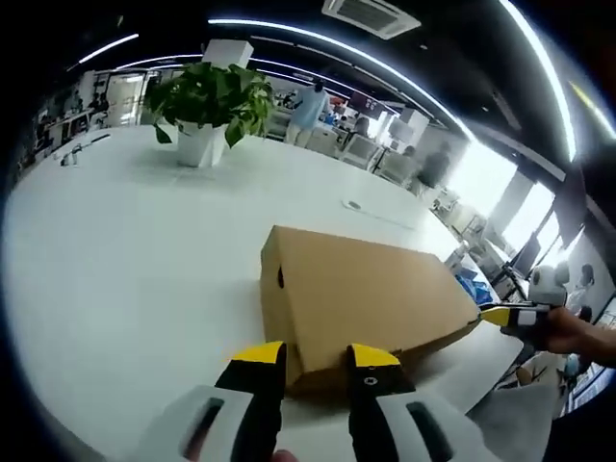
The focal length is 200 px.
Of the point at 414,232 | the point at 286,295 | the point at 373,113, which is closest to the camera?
the point at 286,295

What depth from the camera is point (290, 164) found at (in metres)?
0.694

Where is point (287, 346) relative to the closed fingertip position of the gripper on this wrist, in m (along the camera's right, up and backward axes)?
(-0.018, -0.015, -0.002)

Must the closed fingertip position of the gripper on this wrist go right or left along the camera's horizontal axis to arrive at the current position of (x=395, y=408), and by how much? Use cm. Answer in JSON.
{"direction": "right", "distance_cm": 3.0}

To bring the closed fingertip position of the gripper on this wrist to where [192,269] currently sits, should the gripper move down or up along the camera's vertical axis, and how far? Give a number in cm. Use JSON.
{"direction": "up", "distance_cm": 2.4}

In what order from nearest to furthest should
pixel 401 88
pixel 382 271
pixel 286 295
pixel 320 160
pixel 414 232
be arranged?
1. pixel 286 295
2. pixel 382 271
3. pixel 414 232
4. pixel 320 160
5. pixel 401 88

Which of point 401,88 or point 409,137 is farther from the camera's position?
point 401,88

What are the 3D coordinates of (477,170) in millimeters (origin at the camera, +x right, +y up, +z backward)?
(3744, 1855, -3344)

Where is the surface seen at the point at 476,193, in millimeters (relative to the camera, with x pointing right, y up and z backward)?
(3616, 1279, -3406)

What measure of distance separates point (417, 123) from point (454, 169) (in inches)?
62.38

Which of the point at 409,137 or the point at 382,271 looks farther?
the point at 409,137

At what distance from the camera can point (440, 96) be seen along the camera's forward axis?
9.235 ft

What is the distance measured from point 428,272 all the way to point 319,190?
1.405 feet

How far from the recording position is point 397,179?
2869 mm

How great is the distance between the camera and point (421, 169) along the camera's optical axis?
108.84 inches

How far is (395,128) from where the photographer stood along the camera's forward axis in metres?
2.905

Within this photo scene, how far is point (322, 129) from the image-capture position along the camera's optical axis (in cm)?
254.4

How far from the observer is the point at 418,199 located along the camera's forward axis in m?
1.130

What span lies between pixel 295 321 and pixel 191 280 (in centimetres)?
17.7

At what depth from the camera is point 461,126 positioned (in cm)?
314.8

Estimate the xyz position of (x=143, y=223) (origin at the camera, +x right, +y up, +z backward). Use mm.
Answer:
(-291, 45, -246)

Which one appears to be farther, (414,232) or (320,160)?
(320,160)

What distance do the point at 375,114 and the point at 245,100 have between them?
302.9cm

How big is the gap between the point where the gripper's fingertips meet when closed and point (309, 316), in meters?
0.010

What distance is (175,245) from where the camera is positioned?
249mm

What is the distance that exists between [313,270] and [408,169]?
10.482 feet

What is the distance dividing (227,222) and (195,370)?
0.821 ft
